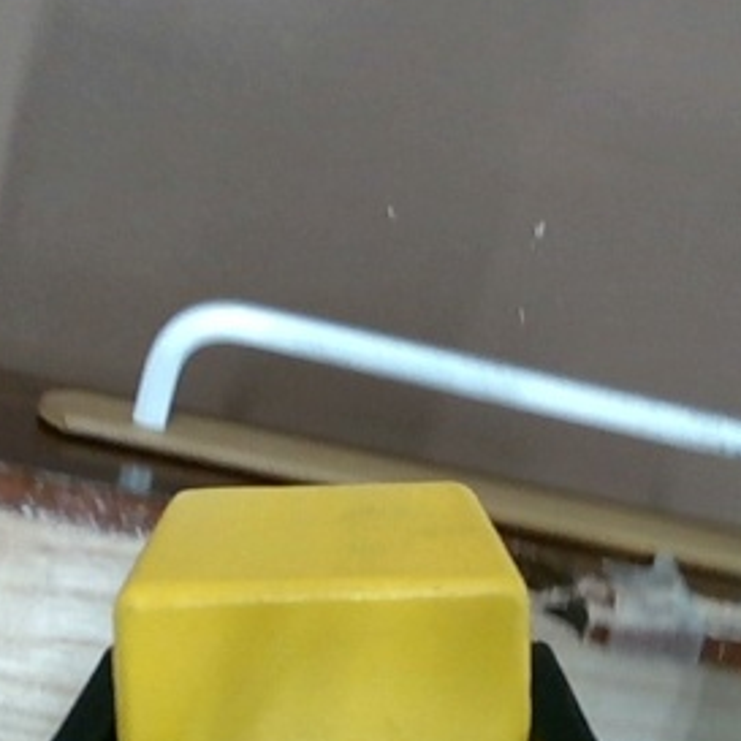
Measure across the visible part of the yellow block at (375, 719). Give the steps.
Real size ≈ 5.1 cm
Edge pixels: (118, 719), (527, 719)
Size in the image = 527 - 118 = 409 px
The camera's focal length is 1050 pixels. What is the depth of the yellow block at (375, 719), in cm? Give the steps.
Depth = focal length × real size / size in the image = 1050 × 5.1 / 409 = 13.1 cm
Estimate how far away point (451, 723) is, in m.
0.130
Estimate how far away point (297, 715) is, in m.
0.130
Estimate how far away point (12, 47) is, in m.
0.350
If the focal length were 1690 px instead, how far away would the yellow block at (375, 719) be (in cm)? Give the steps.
Depth = focal length × real size / size in the image = 1690 × 5.1 / 409 = 21.1 cm
